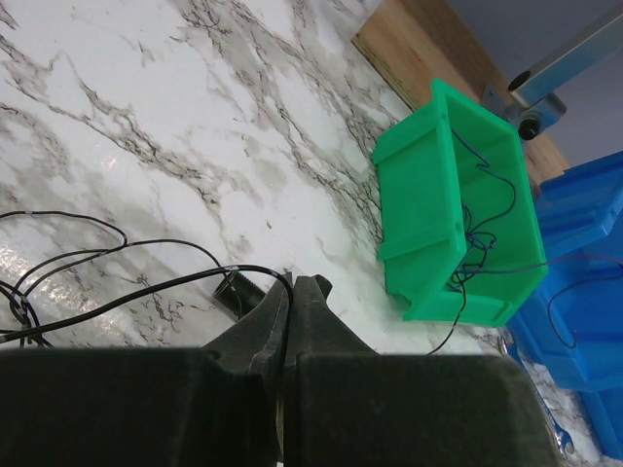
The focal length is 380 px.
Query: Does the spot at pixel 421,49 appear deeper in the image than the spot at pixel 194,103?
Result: yes
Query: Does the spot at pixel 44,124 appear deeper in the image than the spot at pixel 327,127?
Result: no
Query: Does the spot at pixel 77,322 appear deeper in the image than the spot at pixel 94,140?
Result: no
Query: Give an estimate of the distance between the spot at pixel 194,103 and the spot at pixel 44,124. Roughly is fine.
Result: roughly 89 mm
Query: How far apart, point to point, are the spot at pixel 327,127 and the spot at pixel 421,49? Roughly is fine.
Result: roughly 197 mm
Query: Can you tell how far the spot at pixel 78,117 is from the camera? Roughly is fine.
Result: roughly 210 mm
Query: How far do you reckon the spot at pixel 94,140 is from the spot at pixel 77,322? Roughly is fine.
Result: roughly 100 mm
